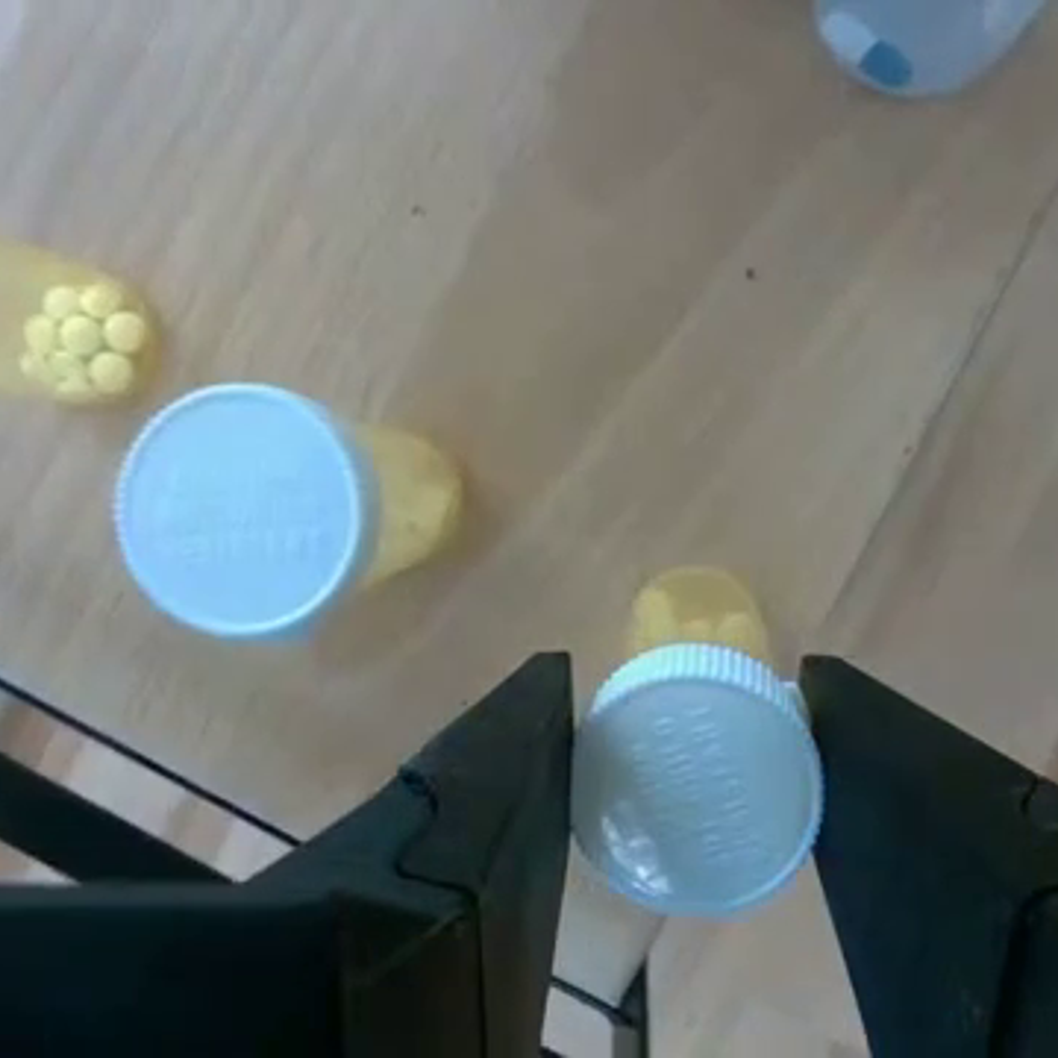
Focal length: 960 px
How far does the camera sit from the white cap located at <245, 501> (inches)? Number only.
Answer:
3.8
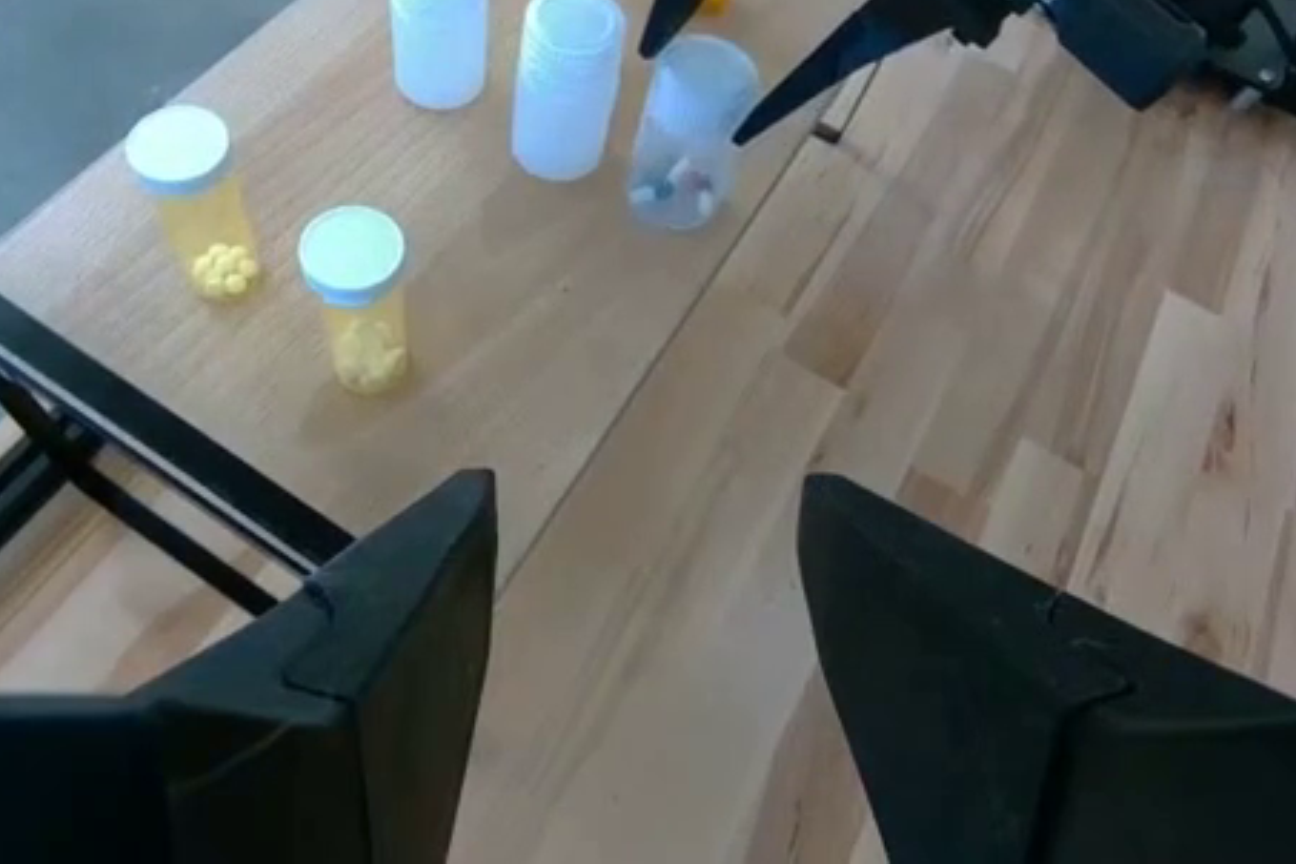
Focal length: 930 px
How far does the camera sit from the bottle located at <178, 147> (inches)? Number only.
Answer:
9.6
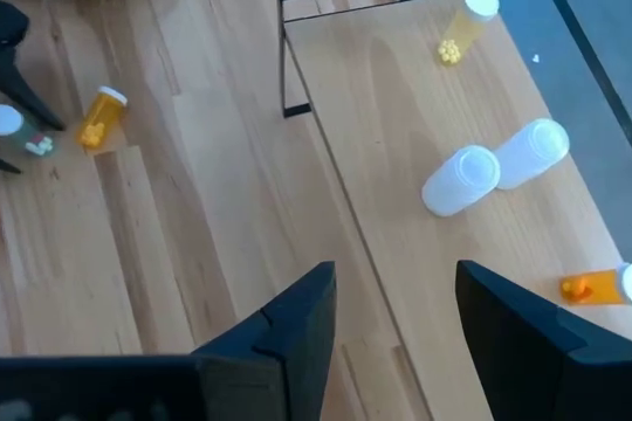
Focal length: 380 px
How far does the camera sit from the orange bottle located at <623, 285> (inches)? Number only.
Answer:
9.1
